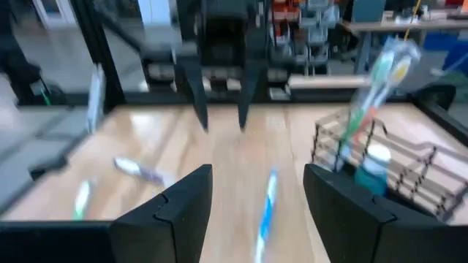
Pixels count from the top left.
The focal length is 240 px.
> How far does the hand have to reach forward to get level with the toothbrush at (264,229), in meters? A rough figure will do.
0.13 meters
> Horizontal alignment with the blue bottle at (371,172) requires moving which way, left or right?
right
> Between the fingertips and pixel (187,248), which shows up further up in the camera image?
the fingertips
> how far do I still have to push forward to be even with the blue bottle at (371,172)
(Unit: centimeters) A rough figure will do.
13 centimeters
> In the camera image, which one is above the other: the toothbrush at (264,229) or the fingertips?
the fingertips
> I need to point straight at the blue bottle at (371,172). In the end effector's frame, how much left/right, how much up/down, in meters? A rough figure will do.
0.14 meters to the right / 0.07 meters down
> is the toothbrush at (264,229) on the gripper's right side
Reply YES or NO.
YES
